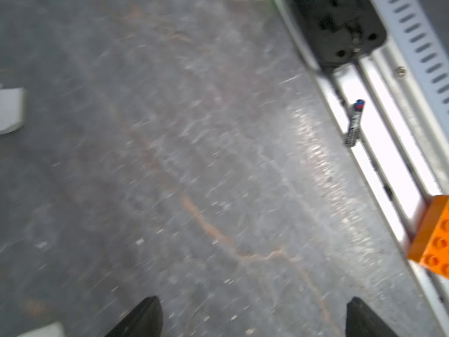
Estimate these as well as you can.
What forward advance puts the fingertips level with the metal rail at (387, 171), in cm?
13.6 cm.
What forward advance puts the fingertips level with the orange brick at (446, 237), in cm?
9.0 cm.
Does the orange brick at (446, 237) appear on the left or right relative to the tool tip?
Right.
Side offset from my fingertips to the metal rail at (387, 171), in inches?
Right by 5.3 in.
